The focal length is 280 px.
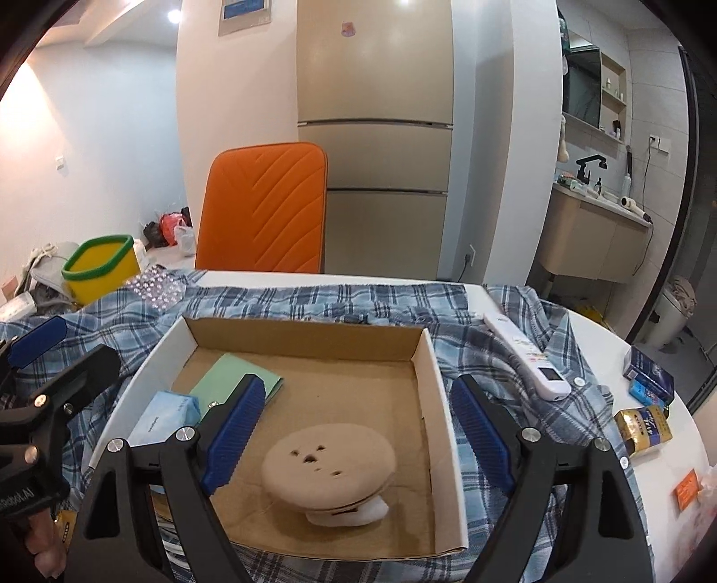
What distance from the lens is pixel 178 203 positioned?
2593mm

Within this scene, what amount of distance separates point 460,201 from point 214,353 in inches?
58.52

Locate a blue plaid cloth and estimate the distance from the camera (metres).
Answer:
[358, 300], 0.332 metres

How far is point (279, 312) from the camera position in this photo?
1.014ft

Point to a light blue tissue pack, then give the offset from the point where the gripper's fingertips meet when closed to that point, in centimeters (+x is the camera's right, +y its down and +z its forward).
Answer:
[163,415], offset (-14.4, 4.6, 2.3)

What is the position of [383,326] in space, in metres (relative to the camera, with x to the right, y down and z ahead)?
(0.022, 0.021, 0.241)

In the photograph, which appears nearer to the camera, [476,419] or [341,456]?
[476,419]

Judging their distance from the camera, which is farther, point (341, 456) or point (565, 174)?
point (565, 174)

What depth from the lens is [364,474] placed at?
0.126 m

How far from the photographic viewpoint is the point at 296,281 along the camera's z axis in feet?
1.235

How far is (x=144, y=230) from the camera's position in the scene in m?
2.245

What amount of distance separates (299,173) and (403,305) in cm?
33.3

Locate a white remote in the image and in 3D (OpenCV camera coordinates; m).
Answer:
(529,356), at (0.159, 0.050, 0.218)

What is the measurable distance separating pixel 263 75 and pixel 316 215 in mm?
1228

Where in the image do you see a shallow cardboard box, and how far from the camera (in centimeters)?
(313, 343), 24.8 centimeters

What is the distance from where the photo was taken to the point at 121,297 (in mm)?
278

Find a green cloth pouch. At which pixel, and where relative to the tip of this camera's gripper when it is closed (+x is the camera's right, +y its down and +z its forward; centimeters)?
(233, 374), offset (-11.3, 2.8, 9.3)

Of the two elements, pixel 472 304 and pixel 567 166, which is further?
pixel 567 166

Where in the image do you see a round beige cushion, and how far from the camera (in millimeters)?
[329,457], 137 millimeters

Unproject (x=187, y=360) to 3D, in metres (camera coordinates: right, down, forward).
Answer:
(-0.177, 0.060, 0.241)

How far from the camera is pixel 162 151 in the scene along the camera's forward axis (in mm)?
2120

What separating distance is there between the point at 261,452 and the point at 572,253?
142.0cm

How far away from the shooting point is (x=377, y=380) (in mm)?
238
